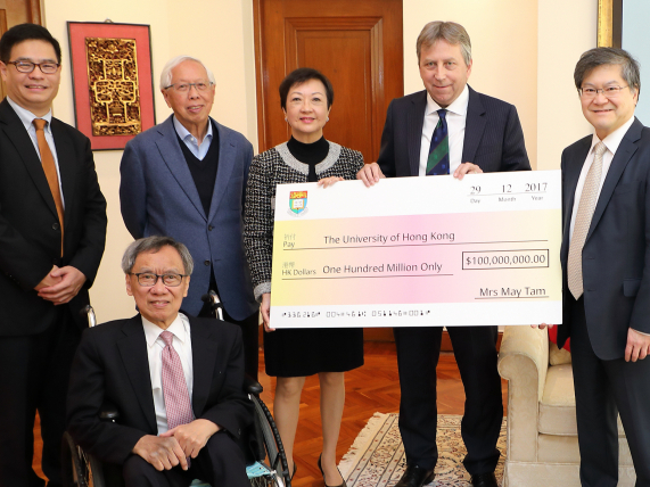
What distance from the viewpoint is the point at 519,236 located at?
209cm

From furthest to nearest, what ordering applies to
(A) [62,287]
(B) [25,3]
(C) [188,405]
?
(B) [25,3]
(A) [62,287]
(C) [188,405]

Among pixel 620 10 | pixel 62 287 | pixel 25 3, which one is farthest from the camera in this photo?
pixel 25 3

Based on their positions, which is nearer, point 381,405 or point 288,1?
point 381,405

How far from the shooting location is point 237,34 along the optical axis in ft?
15.3

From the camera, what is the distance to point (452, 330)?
2.40 metres

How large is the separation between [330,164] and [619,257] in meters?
1.03

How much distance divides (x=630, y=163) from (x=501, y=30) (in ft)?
8.58

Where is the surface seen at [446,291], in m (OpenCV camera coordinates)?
(0.41, 0.16, 2.13)

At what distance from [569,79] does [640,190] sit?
171 cm

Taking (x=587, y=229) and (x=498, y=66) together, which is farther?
(x=498, y=66)

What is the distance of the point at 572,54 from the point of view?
343 cm

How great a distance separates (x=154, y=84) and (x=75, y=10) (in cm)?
68

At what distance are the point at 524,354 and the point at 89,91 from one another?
333cm

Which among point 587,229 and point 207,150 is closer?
point 587,229

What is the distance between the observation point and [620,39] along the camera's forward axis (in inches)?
130

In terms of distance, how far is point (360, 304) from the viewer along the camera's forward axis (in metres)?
2.16

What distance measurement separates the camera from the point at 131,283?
1944mm

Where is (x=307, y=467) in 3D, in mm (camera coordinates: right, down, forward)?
(-77, 1009, 2843)

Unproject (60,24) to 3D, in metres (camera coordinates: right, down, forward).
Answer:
(-1.74, -1.44, 4.13)

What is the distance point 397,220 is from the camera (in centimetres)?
218

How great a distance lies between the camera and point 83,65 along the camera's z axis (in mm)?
4210

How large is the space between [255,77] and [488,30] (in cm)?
172
